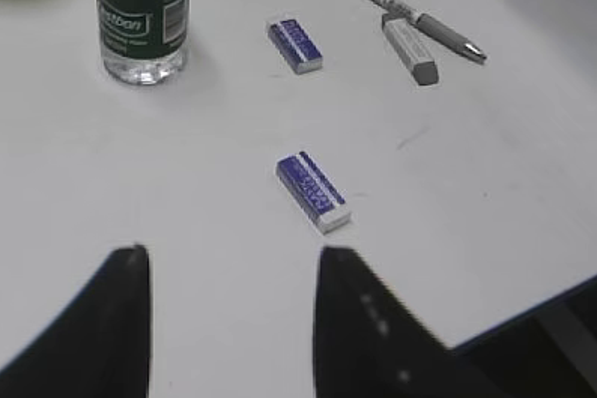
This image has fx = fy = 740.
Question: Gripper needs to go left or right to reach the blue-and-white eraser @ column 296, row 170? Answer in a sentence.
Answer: The blue-and-white eraser @ column 296, row 170 is positioned to the gripper's right.

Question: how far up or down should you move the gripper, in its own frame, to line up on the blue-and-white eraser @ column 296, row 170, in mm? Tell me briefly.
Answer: You'd move 120 millimeters down.

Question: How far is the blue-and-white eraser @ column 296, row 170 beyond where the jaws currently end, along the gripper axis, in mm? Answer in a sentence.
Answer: In the pointing direction, the distance still to close between the jaws and the blue-and-white eraser @ column 296, row 170 is 289 millimeters.

